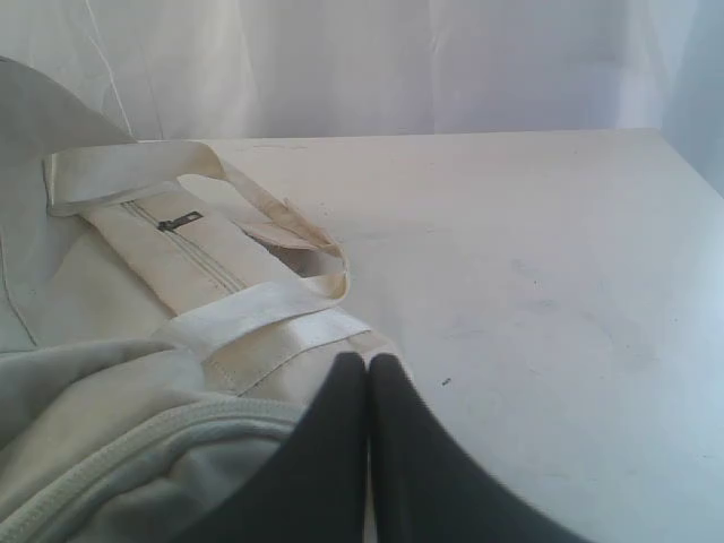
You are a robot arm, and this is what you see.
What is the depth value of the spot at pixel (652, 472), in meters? From the lens, the spot at pixel (652, 472) is about 0.294 meters away.
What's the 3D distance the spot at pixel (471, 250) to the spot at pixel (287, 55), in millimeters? The real-world distance between the spot at pixel (471, 250) and the spot at pixel (287, 55) is approximately 421 millimeters.
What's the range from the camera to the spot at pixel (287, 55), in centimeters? Looking through the camera, the spot at pixel (287, 55) is about 75.5 centimeters away.
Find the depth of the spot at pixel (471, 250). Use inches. In camera coordinates, the spot at pixel (471, 250) has a depth of 19.2 inches.
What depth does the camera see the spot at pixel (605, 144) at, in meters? The distance from the camera to the spot at pixel (605, 144) is 0.676 meters.
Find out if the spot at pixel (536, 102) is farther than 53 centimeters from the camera yes
